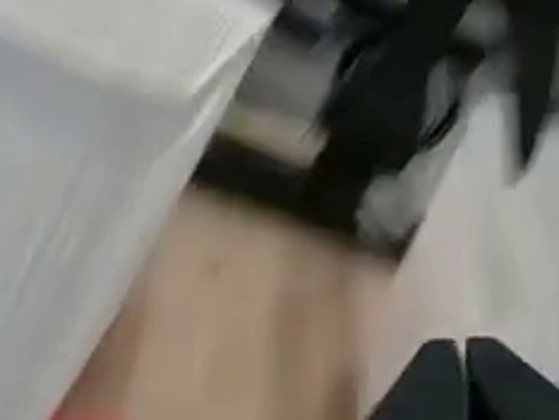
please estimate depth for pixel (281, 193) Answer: Approximately 28.8 inches.
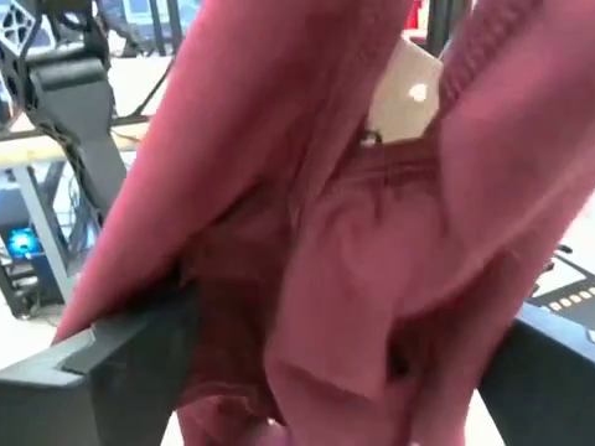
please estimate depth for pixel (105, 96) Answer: Approximately 15.7 inches.
